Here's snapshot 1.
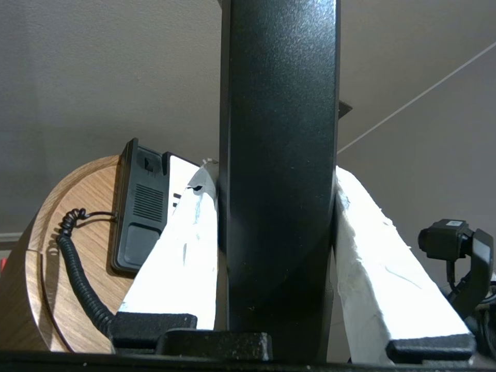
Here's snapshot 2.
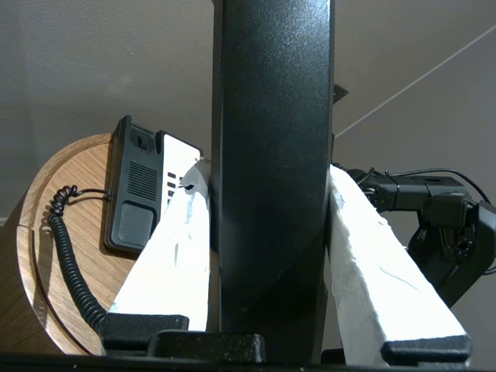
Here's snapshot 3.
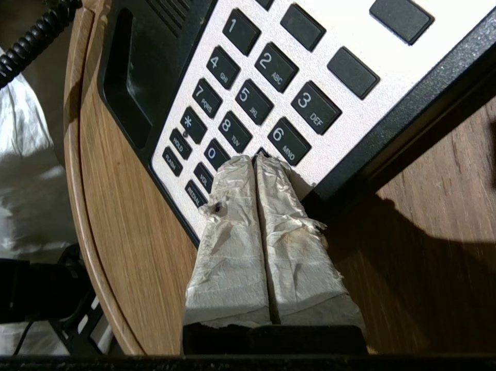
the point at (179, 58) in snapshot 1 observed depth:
53.3 centimeters
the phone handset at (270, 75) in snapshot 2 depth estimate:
9.0 centimeters
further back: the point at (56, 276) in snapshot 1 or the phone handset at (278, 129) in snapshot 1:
the point at (56, 276) in snapshot 1
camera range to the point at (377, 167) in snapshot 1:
105.4 centimeters
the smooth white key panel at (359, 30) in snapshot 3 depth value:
9.4 centimeters
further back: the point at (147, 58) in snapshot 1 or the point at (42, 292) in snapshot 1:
the point at (147, 58) in snapshot 1
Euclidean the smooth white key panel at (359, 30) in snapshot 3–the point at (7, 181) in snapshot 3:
54.3 centimeters
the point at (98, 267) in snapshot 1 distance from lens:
44.6 centimeters
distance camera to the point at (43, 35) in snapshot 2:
43.4 centimeters
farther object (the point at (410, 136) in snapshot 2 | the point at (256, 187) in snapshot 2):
the point at (410, 136) in snapshot 2
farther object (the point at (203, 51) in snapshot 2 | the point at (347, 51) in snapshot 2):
the point at (347, 51) in snapshot 2
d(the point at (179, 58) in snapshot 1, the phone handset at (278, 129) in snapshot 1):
47.7 centimeters
